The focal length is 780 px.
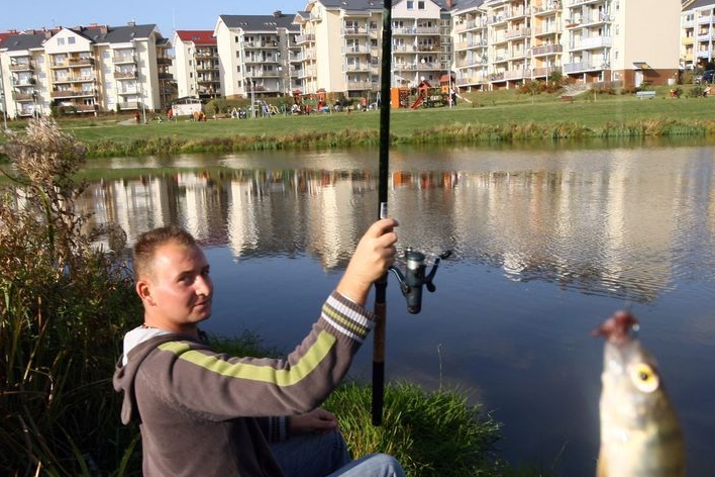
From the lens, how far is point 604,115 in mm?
37105

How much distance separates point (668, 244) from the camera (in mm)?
11375

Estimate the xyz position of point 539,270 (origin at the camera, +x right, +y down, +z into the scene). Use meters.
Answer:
(2.38, 0.43, 10.27)

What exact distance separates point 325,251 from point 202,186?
36.4 feet

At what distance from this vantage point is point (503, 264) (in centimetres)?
1068

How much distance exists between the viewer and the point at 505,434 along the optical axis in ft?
17.9

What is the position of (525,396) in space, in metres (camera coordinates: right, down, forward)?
(1.32, 1.25, 6.13)

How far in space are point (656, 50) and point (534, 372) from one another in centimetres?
7022

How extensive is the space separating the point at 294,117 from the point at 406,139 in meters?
25.8

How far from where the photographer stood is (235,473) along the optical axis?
8.39ft

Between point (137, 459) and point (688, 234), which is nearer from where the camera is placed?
point (137, 459)

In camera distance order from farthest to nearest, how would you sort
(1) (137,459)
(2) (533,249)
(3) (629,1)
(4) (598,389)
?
(3) (629,1)
(2) (533,249)
(4) (598,389)
(1) (137,459)

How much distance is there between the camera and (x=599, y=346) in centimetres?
723

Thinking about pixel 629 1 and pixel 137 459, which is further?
pixel 629 1

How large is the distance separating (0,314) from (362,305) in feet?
8.44

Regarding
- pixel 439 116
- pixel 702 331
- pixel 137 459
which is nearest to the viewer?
pixel 137 459

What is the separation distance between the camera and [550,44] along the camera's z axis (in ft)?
260

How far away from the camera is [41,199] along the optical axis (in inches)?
189

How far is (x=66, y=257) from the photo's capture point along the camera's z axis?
483cm

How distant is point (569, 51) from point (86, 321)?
75982 millimetres

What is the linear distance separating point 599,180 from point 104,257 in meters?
15.4

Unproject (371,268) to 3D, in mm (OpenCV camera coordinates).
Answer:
(39, 90, 2315)

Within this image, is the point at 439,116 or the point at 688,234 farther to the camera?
the point at 439,116
